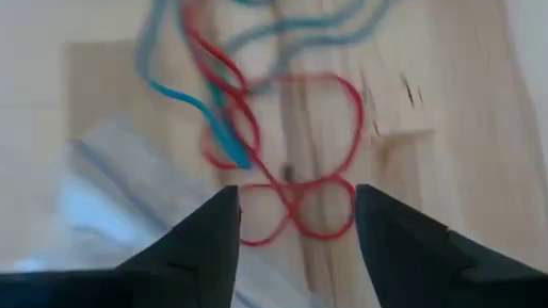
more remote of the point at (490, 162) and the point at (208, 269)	the point at (490, 162)
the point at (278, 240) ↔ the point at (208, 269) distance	0.089 m
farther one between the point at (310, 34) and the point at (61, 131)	the point at (310, 34)
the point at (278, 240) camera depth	0.153 m
